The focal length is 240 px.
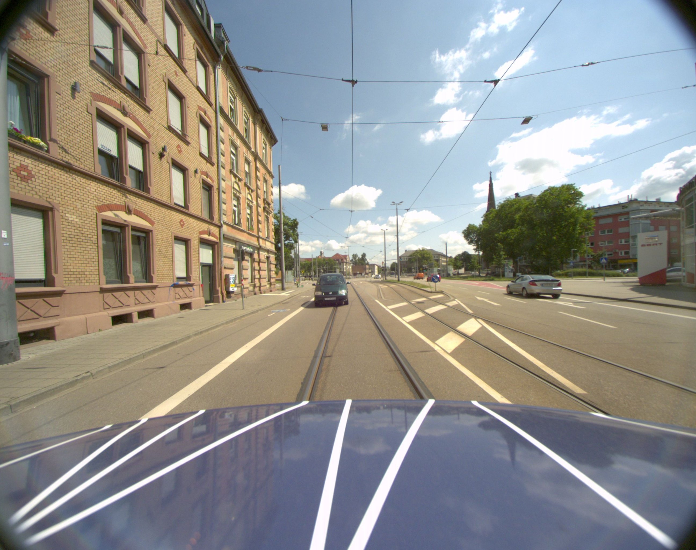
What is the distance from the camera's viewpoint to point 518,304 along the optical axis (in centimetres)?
1212

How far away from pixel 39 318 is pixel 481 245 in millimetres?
74342

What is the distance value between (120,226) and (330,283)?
9.75 m

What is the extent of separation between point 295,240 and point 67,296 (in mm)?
29627

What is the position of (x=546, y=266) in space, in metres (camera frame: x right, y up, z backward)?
(40.10, 2.25, -49.71)

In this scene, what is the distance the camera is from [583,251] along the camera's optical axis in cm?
4790

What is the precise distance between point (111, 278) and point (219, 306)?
569 cm

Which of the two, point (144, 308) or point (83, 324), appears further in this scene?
point (144, 308)

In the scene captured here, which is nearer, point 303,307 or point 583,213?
point 303,307

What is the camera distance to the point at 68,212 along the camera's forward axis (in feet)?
21.2

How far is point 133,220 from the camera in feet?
27.7

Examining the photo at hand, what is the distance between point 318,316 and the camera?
33.3 ft

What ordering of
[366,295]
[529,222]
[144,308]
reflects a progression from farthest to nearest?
[529,222] > [366,295] > [144,308]

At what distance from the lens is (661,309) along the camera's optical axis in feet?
33.9

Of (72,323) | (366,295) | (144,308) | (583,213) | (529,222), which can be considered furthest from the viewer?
(529,222)

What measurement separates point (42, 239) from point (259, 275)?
47.2ft

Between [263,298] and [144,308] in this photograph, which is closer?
[144,308]

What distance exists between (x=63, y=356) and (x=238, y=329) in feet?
12.7

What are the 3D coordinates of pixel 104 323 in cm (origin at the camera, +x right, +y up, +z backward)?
(-727, -136, -725)

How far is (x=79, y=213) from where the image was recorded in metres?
6.73

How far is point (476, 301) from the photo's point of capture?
13.7 m

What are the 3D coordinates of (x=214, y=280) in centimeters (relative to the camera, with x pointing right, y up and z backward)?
(-763, -14, -1386)

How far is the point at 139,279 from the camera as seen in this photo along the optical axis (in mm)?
8978
